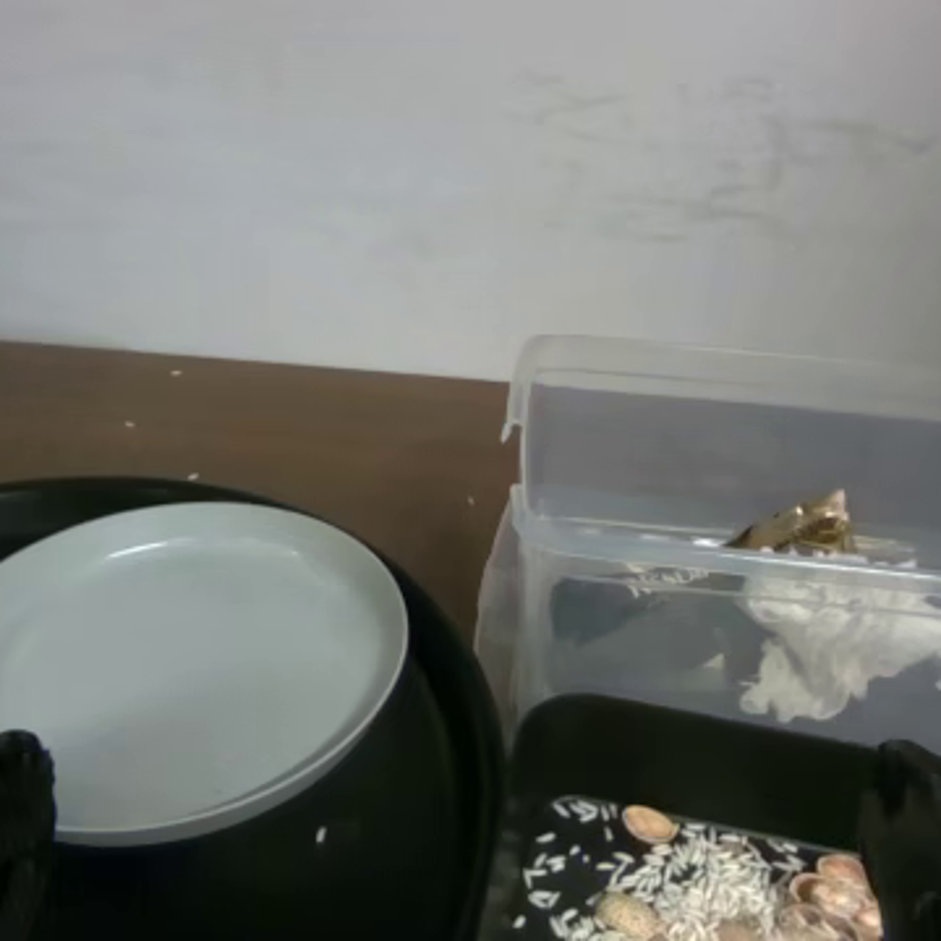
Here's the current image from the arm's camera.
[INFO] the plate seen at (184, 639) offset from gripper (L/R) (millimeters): 113 to the left
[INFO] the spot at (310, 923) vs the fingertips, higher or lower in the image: lower
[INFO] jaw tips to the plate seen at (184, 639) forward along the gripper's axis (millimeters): 219
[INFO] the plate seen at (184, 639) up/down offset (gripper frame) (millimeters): 141 down
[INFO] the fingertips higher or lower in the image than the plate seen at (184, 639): lower
